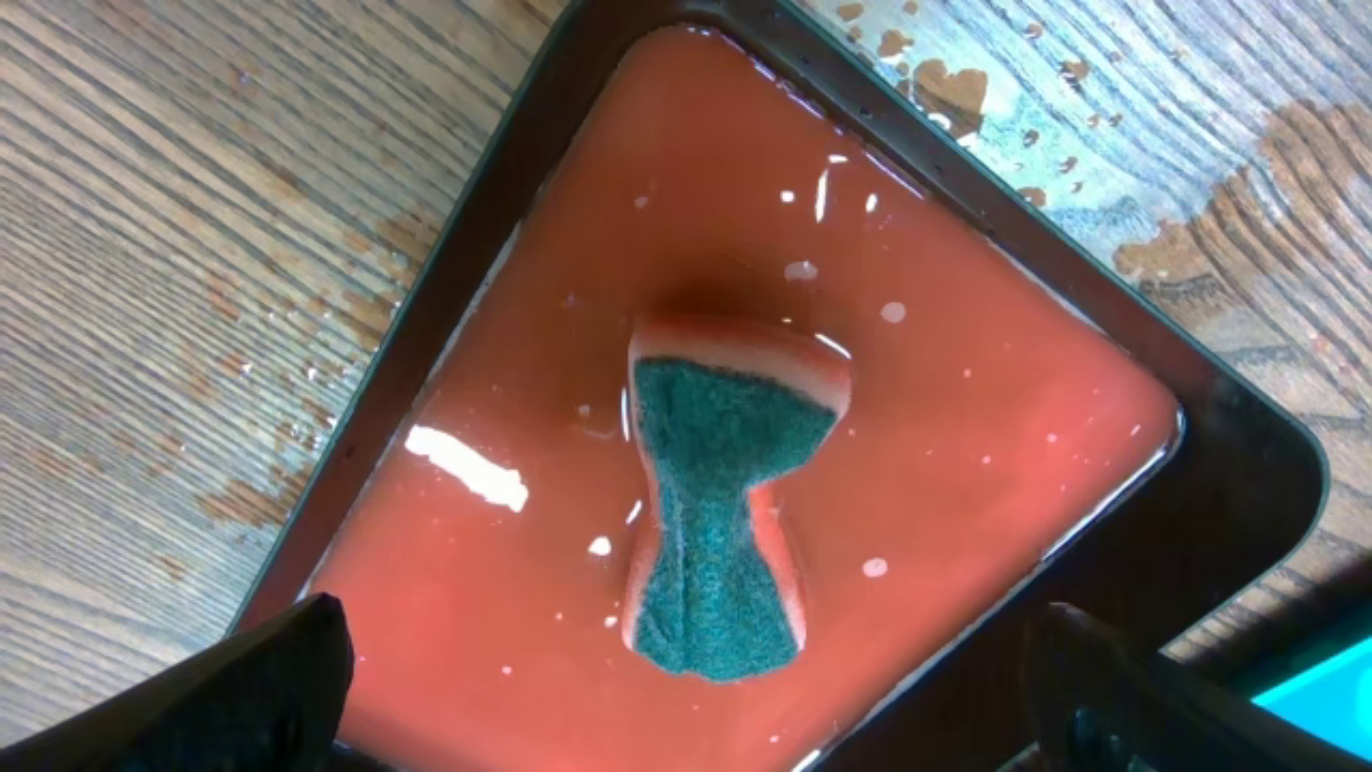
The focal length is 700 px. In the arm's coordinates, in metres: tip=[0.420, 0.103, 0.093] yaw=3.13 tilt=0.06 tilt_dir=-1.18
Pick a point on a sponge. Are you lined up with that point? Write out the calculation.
Sponge: at (740, 387)
Where the gripper would land: (691, 422)
Error right in the picture: about 0.010 m
Error up in the picture: about 0.009 m
Picture right, in the arm's axes = (cos(yaw), sin(yaw)) = (cos(3.13), sin(3.13)) = (-1.000, 0.012)
Picture up, in the arm's axes = (-sin(yaw), cos(yaw)) = (-0.012, -1.000)
Move = error right * picture right + error up * picture up = 0.010 * (-1.000, 0.012) + 0.009 * (-0.012, -1.000) = (-0.010, -0.009) m
Target = tip + move = (0.420, 0.103) + (-0.010, -0.009) = (0.410, 0.094) m
Length of the move = sqrt((-0.010)^2 + (-0.009)^2) = 0.013 m
Lined up (within 0.02 m)? 0.013 < 0.02, so yes
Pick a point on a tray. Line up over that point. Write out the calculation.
Tray: at (1212, 522)
Where the gripper would land: (691, 422)
Error right in the picture: about 0.126 m
Error up in the picture: about -0.025 m
Picture right, in the arm's axes = (cos(yaw), sin(yaw)) = (cos(3.13), sin(3.13)) = (-1.000, 0.012)
Picture up, in the arm's axes = (-sin(yaw), cos(yaw)) = (-0.012, -1.000)
Move = error right * picture right + error up * picture up = 0.126 * (-1.000, 0.012) + (-0.025) * (-0.012, -1.000) = (-0.126, 0.027) m
Target = tip + move = (0.420, 0.103) + (-0.126, 0.027) = (0.294, 0.130) m
Length of the move = sqrt((-0.126)^2 + 0.027^2) = 0.129 m
Lined up to begin with (within 0.02 m)? 0.129 >= 0.02, so no
